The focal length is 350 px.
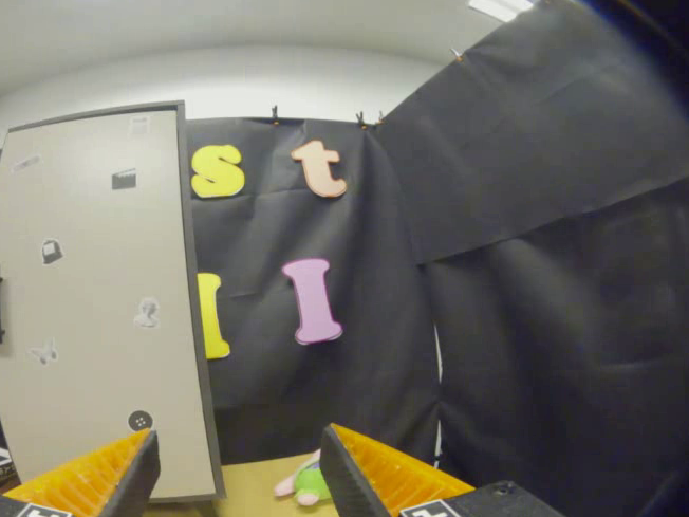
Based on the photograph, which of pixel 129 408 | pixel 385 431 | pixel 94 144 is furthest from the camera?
pixel 385 431

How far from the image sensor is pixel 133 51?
1.34 metres

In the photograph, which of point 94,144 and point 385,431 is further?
point 385,431

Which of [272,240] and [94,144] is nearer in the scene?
[94,144]

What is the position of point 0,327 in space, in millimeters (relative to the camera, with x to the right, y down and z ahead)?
(-532, 109, 315)

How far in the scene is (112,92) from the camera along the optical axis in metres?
1.21

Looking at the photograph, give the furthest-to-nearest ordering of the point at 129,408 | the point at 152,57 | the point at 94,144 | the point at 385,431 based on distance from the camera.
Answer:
1. the point at 152,57
2. the point at 385,431
3. the point at 94,144
4. the point at 129,408

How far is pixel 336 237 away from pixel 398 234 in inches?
9.96

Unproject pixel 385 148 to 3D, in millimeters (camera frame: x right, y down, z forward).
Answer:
(198, -517, 1362)

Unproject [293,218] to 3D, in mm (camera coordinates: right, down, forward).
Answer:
(-173, -159, 1165)

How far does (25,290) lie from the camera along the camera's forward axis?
1.162 ft

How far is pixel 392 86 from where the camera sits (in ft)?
5.52

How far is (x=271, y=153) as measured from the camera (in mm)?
1251

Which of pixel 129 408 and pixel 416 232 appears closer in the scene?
pixel 129 408

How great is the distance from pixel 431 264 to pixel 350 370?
509mm

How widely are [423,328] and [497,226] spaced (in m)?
0.49

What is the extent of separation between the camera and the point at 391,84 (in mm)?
1688

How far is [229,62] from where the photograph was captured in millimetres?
1461

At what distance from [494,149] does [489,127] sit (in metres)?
0.08

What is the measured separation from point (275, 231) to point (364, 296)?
1.294 feet

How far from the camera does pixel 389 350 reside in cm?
114.7

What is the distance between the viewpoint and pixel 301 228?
117.7cm

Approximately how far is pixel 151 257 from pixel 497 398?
1.08 meters
